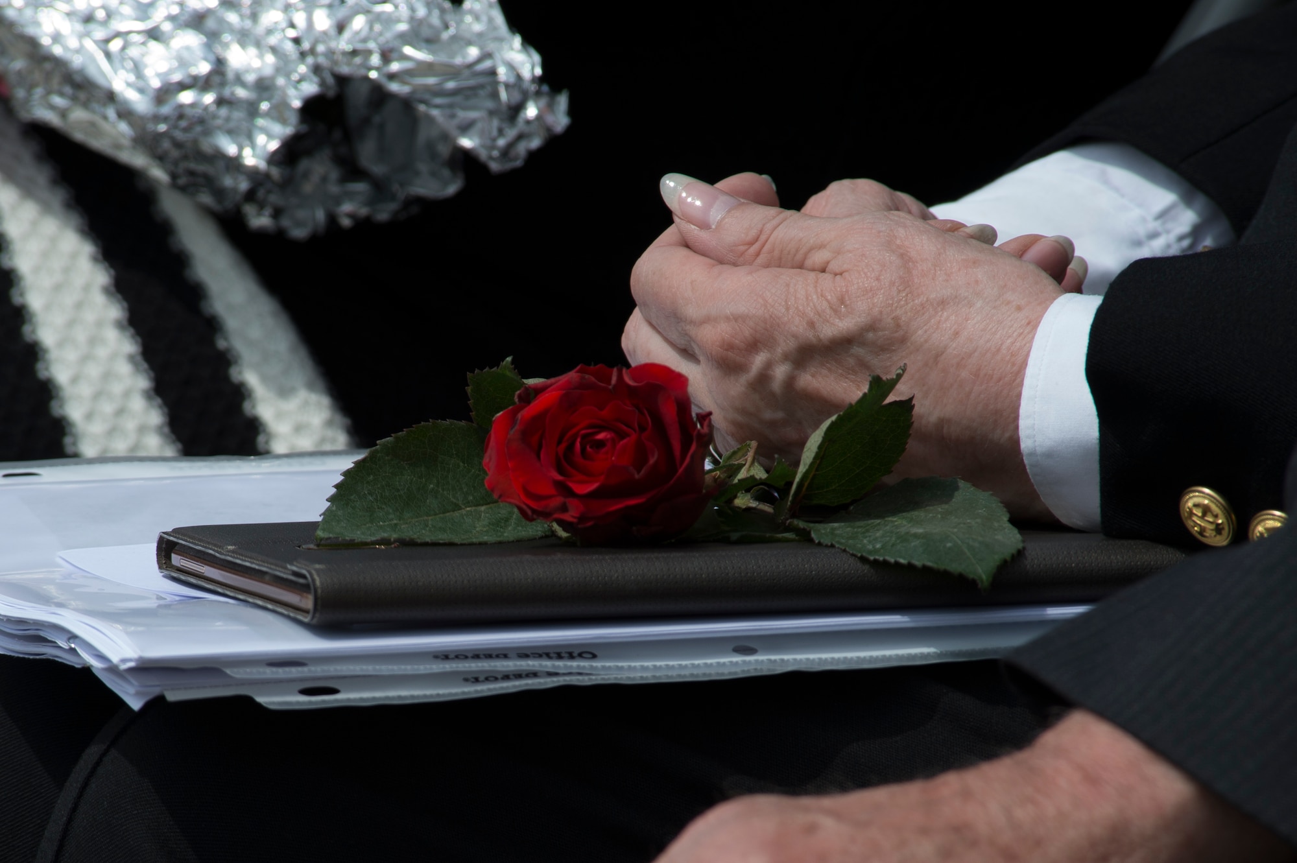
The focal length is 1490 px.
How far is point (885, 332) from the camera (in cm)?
46.0
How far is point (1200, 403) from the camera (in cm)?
41.0
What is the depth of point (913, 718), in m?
0.40
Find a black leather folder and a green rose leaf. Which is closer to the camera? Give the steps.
Black leather folder: at (616, 576), depth ≈ 37.4 cm
Green rose leaf: at (421, 494), depth ≈ 41.8 cm
Compare the depths: 37.4 < 41.8
Closer to the camera: black leather folder
